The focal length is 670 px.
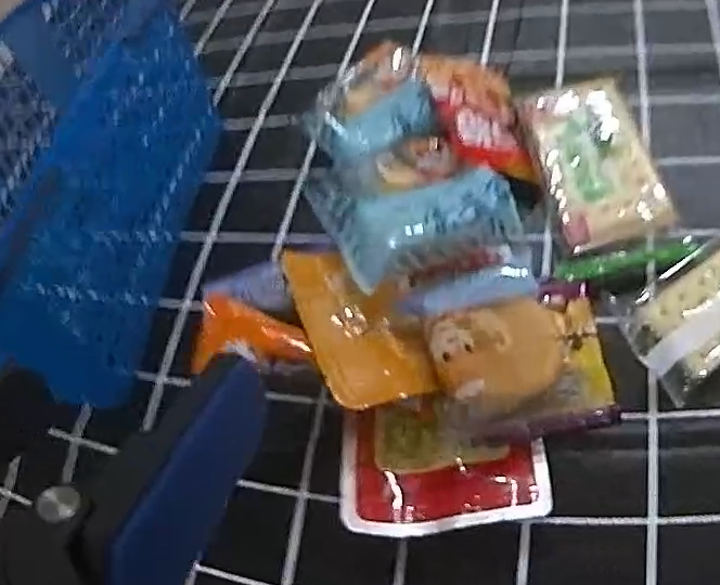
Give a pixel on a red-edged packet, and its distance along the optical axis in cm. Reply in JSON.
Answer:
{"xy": [447, 480], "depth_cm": 25.4}

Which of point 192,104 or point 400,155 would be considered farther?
point 192,104

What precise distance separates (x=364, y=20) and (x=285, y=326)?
27.4cm

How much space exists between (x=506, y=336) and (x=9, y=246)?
20.6 cm

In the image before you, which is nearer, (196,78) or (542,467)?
(542,467)

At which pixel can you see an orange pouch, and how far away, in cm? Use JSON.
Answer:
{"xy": [365, 334], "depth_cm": 27.2}

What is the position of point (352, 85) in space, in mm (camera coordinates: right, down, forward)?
(-6, -116, 364)

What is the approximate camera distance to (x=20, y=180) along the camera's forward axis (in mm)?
425

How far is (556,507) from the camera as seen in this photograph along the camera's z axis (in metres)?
0.24

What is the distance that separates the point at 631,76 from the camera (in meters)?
0.34

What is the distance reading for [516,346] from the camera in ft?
0.82

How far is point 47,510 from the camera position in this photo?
0.08 meters

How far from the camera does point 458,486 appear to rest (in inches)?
9.87

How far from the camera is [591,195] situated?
11.65 inches

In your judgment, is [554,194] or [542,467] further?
[554,194]

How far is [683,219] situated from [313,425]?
19.9cm

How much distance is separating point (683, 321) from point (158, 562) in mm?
227

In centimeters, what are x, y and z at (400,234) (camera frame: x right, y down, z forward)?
(1.7, -2.4, 27.7)

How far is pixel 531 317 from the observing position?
0.838ft

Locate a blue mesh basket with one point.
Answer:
[40, 171]
